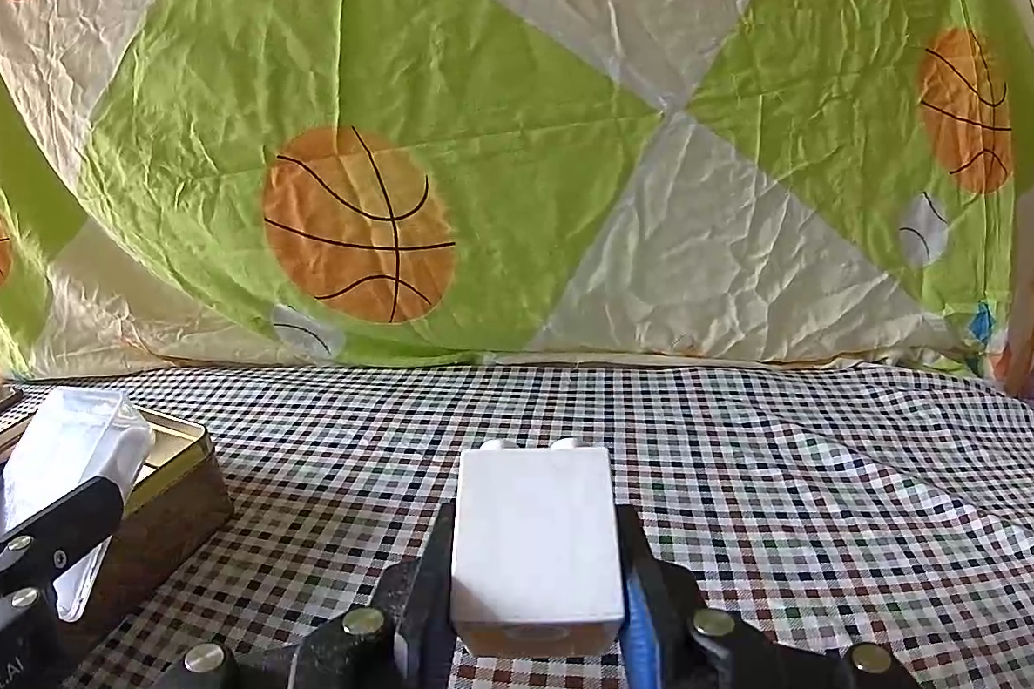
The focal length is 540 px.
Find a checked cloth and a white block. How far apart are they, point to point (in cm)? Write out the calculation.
Checked cloth: pixel (907, 510), depth ≈ 25.5 cm
White block: pixel (538, 585), depth ≈ 9.1 cm
Offset across the image ≈ 22.5 cm
Depth offset = 25.5 - 9.1 = 16.4 cm
Straight-line distance = sqrt(offset across the image^2 + depth offset^2) = sqrt(22.5^2 + 16.4^2) = 27.8 cm
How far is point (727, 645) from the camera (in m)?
0.071
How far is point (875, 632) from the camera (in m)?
0.180
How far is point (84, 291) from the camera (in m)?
0.404
